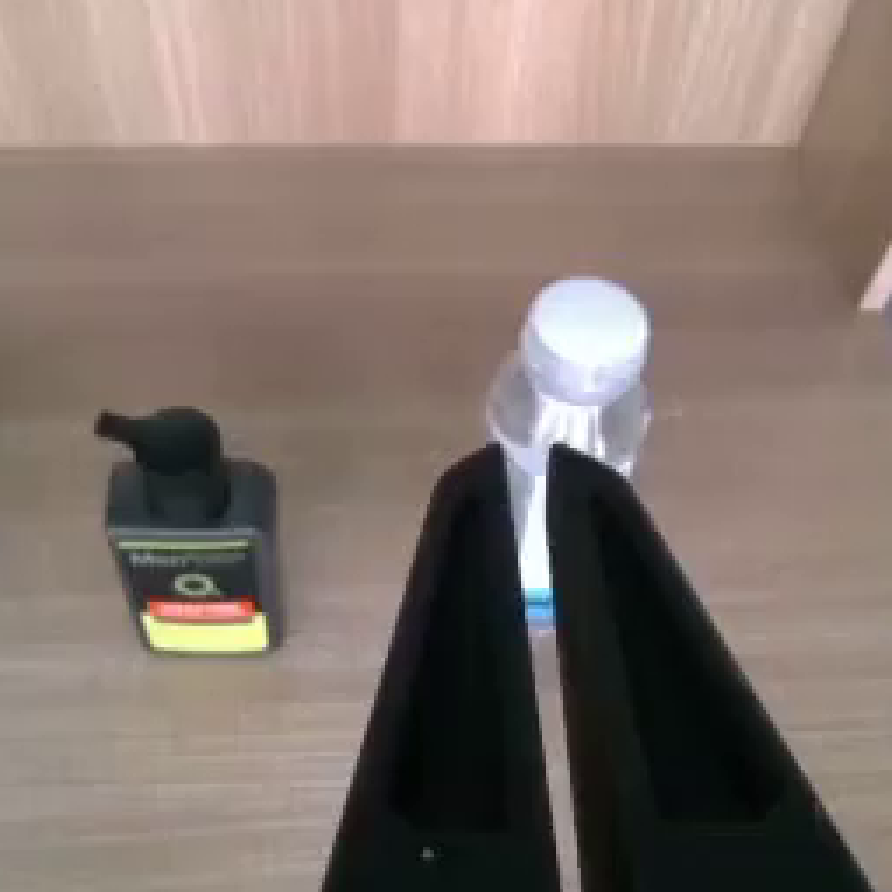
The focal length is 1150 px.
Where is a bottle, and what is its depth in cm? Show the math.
Pixel: (232, 603)
Opposite edges: (108, 537), (273, 528)
Apparent size = √((273 - 108)² + (537 - 528)²) = 165 px
Actual size ≈ 6.2 cm
Distance from the camera = focal length · actual size / apparent size = 1150 · 6.2 / 165 = 43.2 cm
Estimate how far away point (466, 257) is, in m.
0.660
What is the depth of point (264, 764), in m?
0.494
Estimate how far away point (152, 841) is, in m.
0.470
